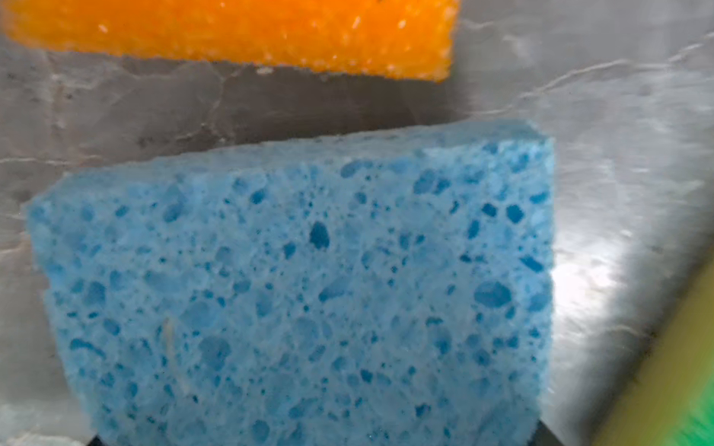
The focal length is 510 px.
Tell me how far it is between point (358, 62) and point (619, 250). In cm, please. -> 6.7 centimetres
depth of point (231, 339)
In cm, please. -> 7.4 centimetres
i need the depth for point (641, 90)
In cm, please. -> 9.7 centimetres
